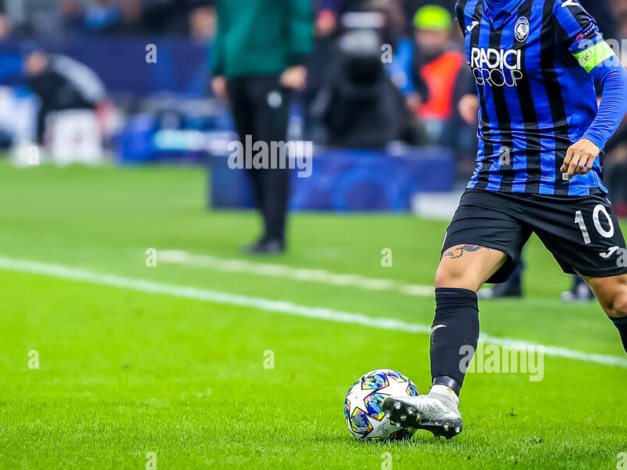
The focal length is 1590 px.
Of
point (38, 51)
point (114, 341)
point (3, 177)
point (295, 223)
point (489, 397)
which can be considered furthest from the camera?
point (38, 51)

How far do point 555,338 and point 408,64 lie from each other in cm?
967

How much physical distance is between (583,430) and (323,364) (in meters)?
1.64

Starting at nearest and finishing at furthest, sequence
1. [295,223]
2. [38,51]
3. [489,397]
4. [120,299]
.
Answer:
[489,397], [120,299], [295,223], [38,51]

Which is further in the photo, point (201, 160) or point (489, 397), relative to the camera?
point (201, 160)

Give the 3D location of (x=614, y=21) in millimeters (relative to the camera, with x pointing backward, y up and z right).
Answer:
(-8692, 1166, 1645)

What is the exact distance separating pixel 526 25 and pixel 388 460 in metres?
1.55

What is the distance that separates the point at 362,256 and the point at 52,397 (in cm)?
540

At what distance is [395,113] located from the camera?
15252mm

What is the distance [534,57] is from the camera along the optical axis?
18.0 ft

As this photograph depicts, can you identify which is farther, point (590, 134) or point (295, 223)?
point (295, 223)

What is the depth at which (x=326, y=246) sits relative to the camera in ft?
39.5

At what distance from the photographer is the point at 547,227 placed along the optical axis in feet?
18.0

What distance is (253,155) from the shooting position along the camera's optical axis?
1117 cm

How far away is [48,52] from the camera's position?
2391 cm

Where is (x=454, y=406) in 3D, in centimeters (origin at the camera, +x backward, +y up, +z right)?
(-537, -58, 47)

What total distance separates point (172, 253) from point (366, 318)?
10.5 ft

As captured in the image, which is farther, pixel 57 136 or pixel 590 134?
pixel 57 136

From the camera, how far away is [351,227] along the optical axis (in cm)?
1345

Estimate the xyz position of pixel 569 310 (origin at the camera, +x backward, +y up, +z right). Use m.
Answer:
(-8.98, -0.42, 1.44)

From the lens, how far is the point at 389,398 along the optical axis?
214 inches

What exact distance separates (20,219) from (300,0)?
4098 millimetres

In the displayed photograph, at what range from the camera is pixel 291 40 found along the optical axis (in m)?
11.3
